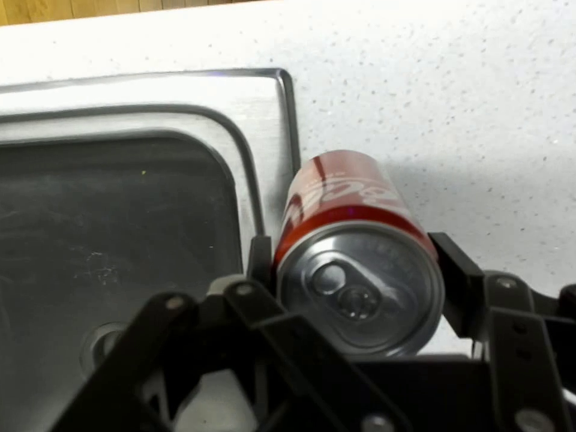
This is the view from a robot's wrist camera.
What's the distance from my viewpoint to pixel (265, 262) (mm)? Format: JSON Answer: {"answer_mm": 143}
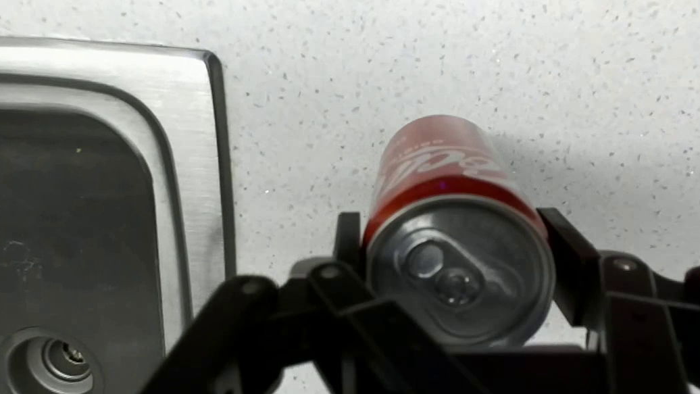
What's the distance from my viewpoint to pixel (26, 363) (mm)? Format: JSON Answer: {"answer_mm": 518}
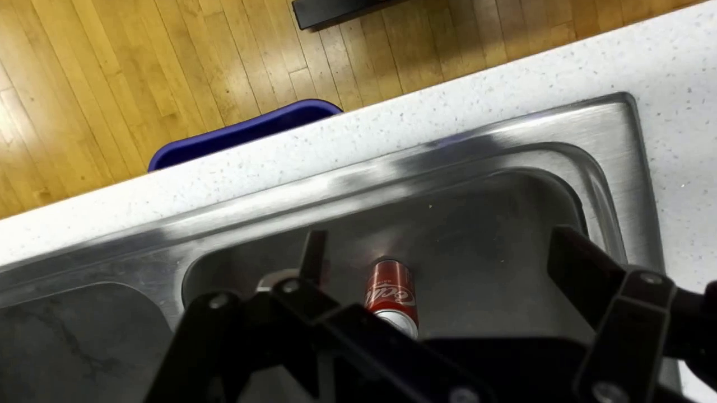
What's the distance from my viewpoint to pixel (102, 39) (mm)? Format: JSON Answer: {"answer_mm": 1141}
